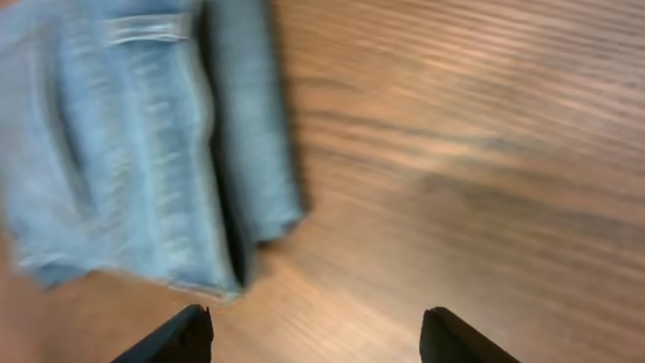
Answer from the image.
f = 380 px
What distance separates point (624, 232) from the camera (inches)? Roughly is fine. 7 inches
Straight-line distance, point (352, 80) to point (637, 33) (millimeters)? 126 millimeters
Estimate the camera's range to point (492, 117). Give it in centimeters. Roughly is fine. 19 centimeters
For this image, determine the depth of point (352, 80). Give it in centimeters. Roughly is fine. 22 centimeters
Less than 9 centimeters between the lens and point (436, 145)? No
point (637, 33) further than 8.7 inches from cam No
